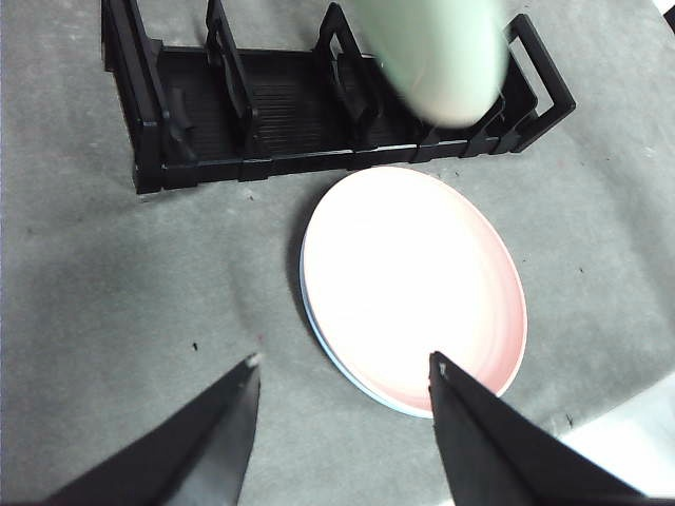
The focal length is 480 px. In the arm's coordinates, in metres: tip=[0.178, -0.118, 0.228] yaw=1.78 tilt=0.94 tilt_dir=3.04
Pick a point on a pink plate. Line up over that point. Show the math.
Pink plate: at (408, 276)
Where the gripper would land: (215, 460)
Offset right in the image ≈ 0.141 m
Offset up in the image ≈ 0.148 m
Image right, in the arm's axes = (cos(yaw), sin(yaw)) = (cos(1.78), sin(1.78)) = (-0.208, 0.978)
Image up, in the arm's axes = (-sin(yaw), cos(yaw)) = (-0.978, -0.208)
Move = offset right × image right + offset up × image up = 0.141 × (-0.208, 0.978) + 0.148 × (-0.978, -0.208) = (-0.174, 0.107) m
New position = tip + move = (0.178, -0.118) + (-0.174, 0.107) = (0.004, -0.011) m
Distance to move = √((-0.174)² + 0.107²) = 0.204 m
Lined up already (within 0.02 m)? 0.204 ≥ 0.02, so no
